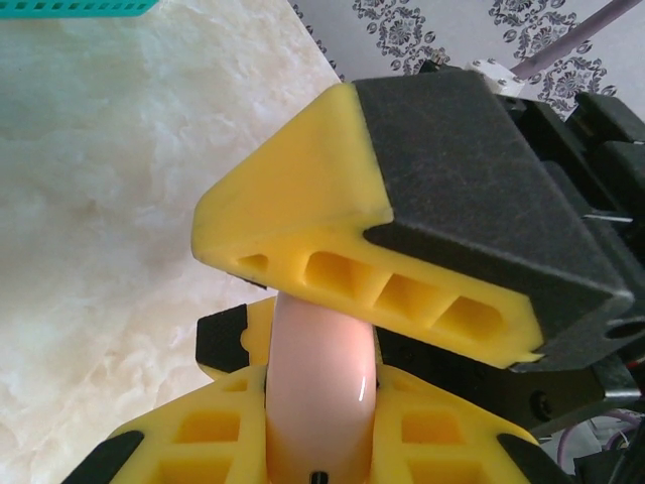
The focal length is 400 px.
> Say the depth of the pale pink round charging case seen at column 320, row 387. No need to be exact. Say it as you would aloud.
Sixty-five millimetres.
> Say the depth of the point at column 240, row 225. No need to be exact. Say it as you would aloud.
Sixty-seven millimetres.
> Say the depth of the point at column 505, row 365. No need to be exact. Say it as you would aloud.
Sixty-nine millimetres.
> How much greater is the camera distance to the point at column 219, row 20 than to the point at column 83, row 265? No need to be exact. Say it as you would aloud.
One hundred sixty-nine millimetres.
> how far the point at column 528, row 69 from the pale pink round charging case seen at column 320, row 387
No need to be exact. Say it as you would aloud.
One hundred sixty-two millimetres.
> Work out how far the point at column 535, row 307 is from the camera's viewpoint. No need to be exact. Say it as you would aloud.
Fifty-eight millimetres.
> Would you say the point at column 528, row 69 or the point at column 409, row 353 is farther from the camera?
The point at column 528, row 69.
